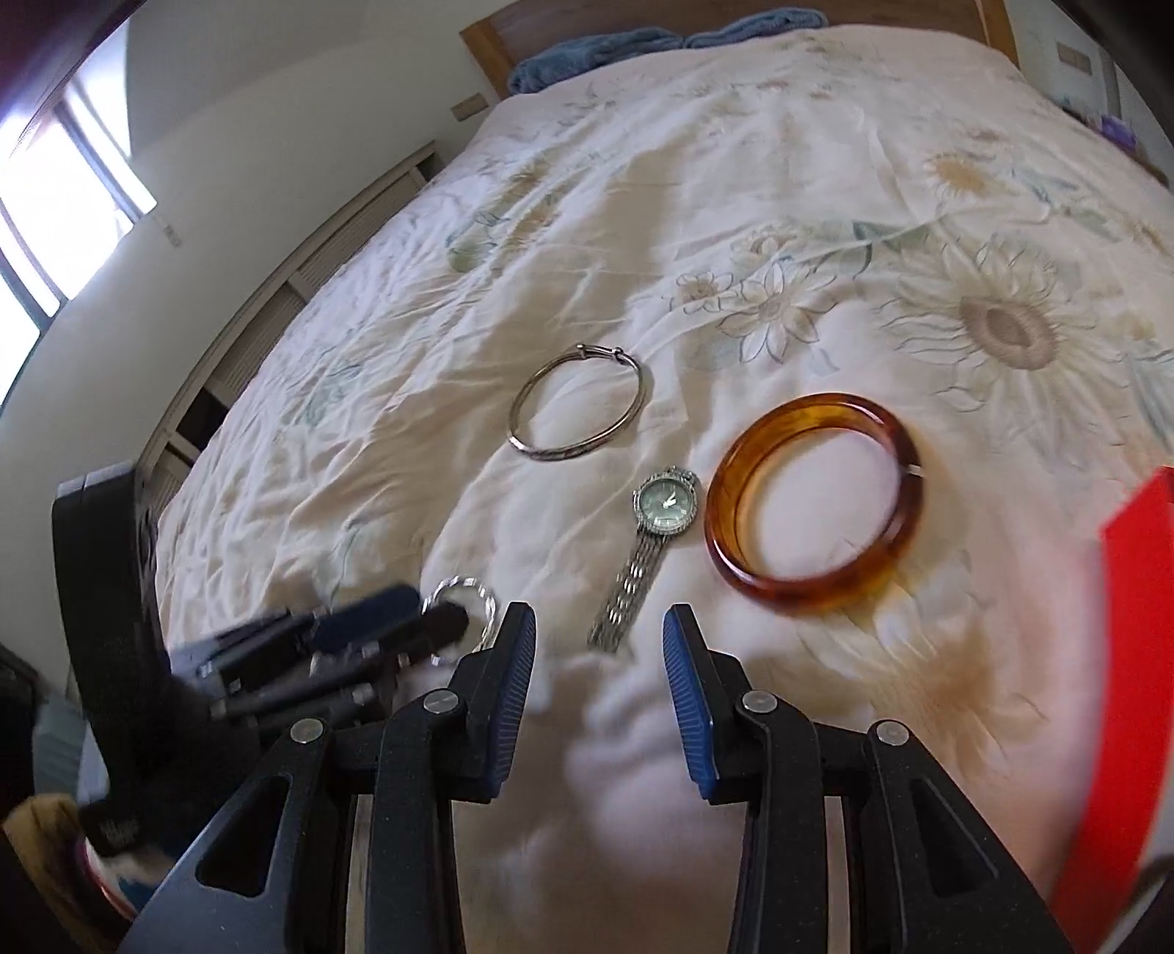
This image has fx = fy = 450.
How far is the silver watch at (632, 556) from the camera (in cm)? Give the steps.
True size ~ 6.5 cm
Edges: (593, 623), (685, 470)
Size in the image = sqrt((685 - 593)**2 + (623 - 470)**2) = 179 px
Depth = focal length * true size / size in the image = 450 * 6.5 / 179 = 16.3 cm
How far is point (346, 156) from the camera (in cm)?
113.5
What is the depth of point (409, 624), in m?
0.158
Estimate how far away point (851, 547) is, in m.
0.120
